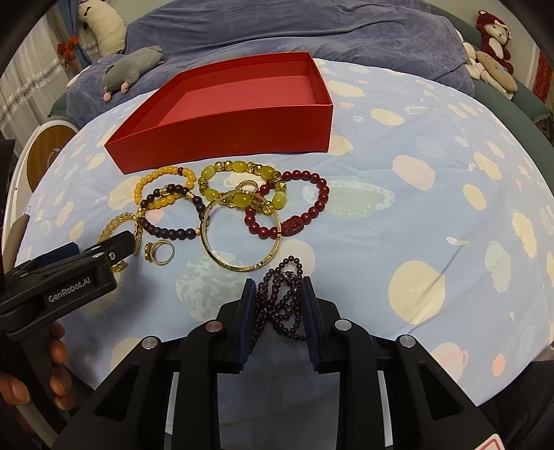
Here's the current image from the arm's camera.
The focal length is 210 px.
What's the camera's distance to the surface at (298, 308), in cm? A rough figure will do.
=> It's 12 centimetres away.
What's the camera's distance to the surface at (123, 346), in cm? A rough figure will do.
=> It's 11 centimetres away.
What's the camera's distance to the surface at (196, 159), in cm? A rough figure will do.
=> It's 20 centimetres away.
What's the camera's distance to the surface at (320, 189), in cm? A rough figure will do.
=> It's 16 centimetres away.
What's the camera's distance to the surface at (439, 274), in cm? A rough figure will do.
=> It's 12 centimetres away.
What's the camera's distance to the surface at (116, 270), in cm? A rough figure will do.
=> It's 14 centimetres away.
